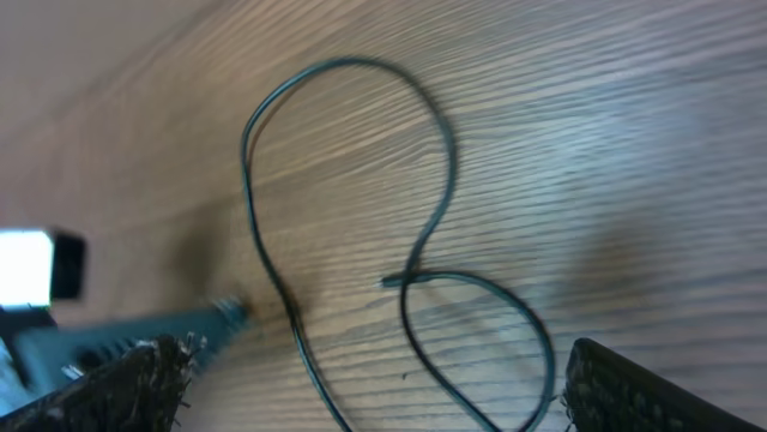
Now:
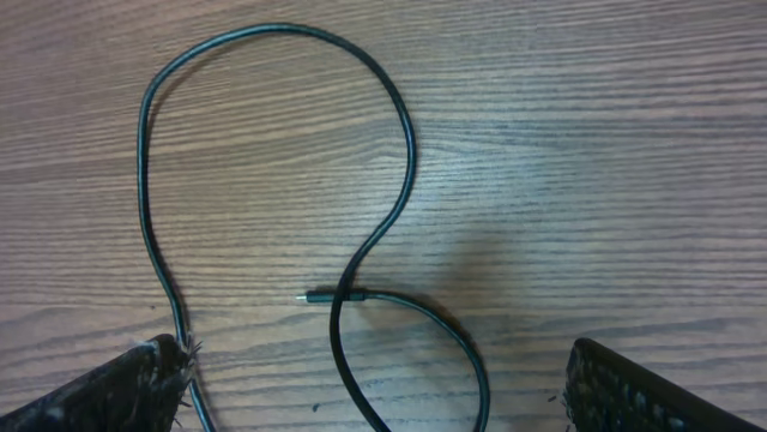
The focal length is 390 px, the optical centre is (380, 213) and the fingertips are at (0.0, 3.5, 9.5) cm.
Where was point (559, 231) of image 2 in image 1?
[601, 195]
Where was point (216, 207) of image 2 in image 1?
[305, 219]
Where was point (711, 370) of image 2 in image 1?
out of view
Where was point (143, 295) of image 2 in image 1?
[263, 297]
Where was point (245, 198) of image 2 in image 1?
[325, 209]
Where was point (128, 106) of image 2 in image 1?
[233, 152]
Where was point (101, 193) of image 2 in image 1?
[225, 223]
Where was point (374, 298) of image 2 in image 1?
[438, 278]
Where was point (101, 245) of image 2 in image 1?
[230, 261]
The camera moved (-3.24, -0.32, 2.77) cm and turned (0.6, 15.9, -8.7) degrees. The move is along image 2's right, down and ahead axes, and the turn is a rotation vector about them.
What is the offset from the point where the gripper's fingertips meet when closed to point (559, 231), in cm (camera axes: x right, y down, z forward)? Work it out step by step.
In image 1: (601, 195)
Lens distortion: small
Without the rotation = (601, 195) rotated by (-0.6, -15.9, 8.7) degrees = (475, 223)
Parallax in x = 475 − 559 = -84 px
Pixels from centre = 475 − 380 = 95 px
Depth = (focal length × move right − pixels from centre × move ahead) / parallax = (390 × (-3.24) − 95 × 2.77) / (-84) = (-1263.6 − 263.15) / (-84) = -1526.75 / (-84) = 18.2 cm
Right of the camera = (x − centre x) × depth / focal length = (559 − 380) × 18.2 / 390 = 8.4 cm
Down from the camera = (y − centre y) × depth / focal length = (231 − 213) × 18.2 / 390 = 0.8 cm
From the fingertips = (right, down, depth) − fingertips = (8.4, 0.8, 18.2) − (0.0, 3.5, 9.5) = (8.4, -2.7, 8.7) cm
Between the fingers? no
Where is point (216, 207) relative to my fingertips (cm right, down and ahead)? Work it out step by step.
In image 1: (305, 219)
Lens distortion: small
Without the rotation = (305, 219) rotated by (-0.6, -15.9, 8.7) degrees = (183, 203)
Parallax in x = 183 − 216 = -33 px
Pixels from centre = 183 − 380 = -197 px
Depth = (focal length × move right − pixels from centre × move ahead) / parallax = (390 × (-3.24) − (-197) × 2.77) / (-33) = (-1263.6 − (-545.69)) / (-33) = -717.91 / (-33) = 21.8 cm
Right of the camera = (x − centre x) × depth / focal length = (216 − 380) × 21.8 / 390 = -9.2 cm
Down from the camera = (y − centre y) × depth / focal length = (207 − 213) × 21.8 / 390 = -0.3 cm
From the fingertips = (right, down, depth) − fingertips = (-9.2, -0.3, 21.8) − (0.0, 3.5, 9.5) = (-9.2, -3.8, 12.3) cm
Between the fingers? no
